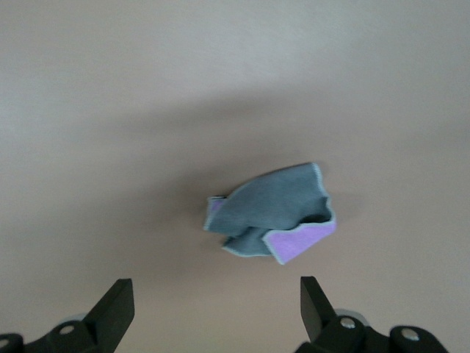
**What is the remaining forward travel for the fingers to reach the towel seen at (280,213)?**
22.8 centimeters.

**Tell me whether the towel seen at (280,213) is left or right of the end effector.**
Right.

